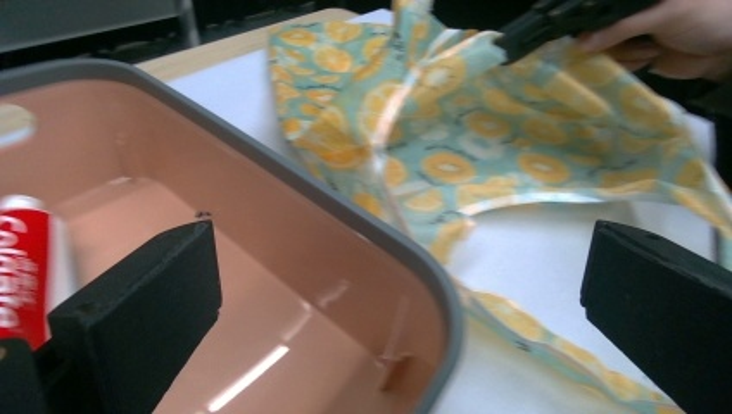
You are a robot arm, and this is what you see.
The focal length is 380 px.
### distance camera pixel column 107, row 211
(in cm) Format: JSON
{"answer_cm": 25.3}

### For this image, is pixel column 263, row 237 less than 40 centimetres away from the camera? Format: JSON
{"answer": true}

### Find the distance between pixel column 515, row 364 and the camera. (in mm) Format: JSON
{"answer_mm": 215}

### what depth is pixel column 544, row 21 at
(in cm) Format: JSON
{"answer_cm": 28.1}

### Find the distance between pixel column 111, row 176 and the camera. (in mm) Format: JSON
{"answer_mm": 265}

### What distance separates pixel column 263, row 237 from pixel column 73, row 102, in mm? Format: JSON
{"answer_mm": 145}

